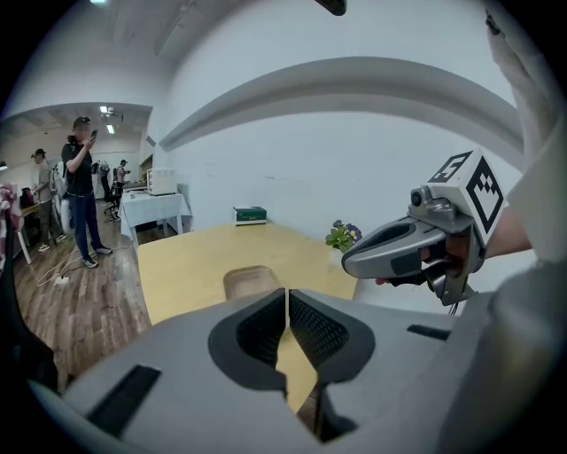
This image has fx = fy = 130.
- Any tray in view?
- yep
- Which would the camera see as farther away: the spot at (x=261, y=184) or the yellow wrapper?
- not visible
